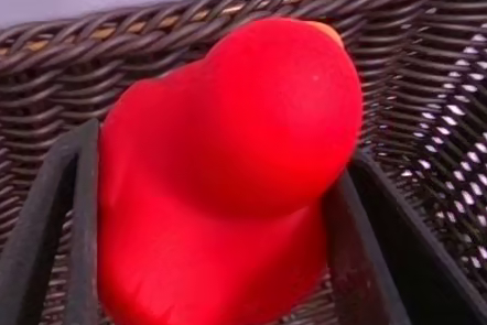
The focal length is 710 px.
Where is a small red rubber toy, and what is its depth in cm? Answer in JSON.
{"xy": [230, 133], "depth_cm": 8.8}
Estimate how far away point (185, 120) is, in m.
0.095
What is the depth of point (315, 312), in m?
0.271
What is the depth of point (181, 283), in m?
0.098
